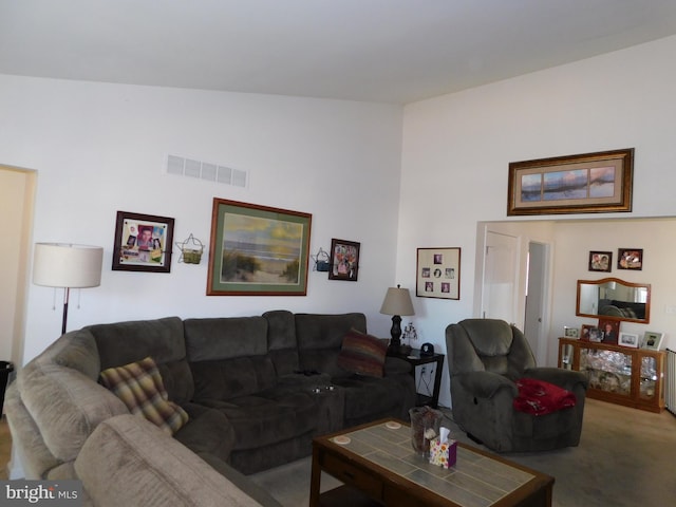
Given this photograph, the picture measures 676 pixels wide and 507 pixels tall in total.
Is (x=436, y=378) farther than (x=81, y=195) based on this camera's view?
Yes

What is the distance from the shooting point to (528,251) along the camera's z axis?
231 inches

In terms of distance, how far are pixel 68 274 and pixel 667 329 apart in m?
6.21

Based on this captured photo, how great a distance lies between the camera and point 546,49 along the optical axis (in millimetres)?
3727

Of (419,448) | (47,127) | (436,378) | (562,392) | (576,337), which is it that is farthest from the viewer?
(576,337)

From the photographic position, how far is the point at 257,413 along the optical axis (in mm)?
2812

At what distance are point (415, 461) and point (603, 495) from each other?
1.60 meters

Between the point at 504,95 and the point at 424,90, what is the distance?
2.71 ft

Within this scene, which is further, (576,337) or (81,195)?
(576,337)

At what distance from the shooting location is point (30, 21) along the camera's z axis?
216 centimetres

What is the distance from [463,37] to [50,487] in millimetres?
3544

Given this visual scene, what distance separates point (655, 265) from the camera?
5.44 m

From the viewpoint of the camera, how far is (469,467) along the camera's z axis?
2203 mm

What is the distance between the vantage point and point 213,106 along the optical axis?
3695 mm

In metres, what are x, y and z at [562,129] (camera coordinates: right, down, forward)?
(2.13, -1.18, 4.18)

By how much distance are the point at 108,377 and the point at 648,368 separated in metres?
5.59

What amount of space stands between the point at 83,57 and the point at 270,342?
2.39 metres

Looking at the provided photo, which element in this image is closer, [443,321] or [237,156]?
[237,156]

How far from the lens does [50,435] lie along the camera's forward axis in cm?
136

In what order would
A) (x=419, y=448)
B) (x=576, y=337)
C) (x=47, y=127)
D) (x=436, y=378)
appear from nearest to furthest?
(x=419, y=448)
(x=47, y=127)
(x=436, y=378)
(x=576, y=337)

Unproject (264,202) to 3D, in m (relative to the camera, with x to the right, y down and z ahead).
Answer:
(-0.68, -0.47, 4.06)

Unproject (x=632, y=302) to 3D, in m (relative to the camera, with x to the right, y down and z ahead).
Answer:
(3.70, 0.62, 5.54)

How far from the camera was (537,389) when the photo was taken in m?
3.64
